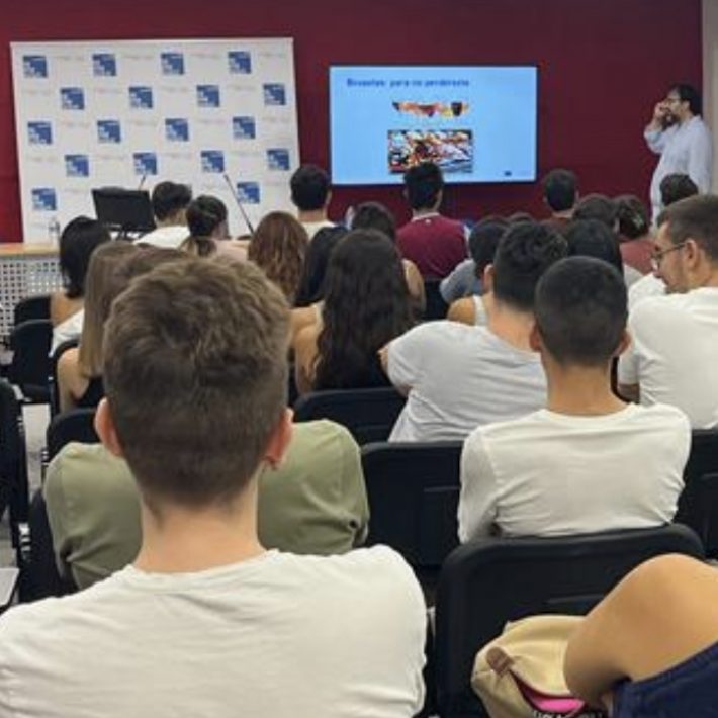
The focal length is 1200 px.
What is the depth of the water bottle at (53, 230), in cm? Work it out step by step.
Endpoints: (54, 215), (54, 245)
Real span ≈ 22.2 cm
Span in pixels = 245 - 215 = 30 px
Distance = focal length * real span / span in pixels = 1200 * 22.2 / 30 = 888.0 cm
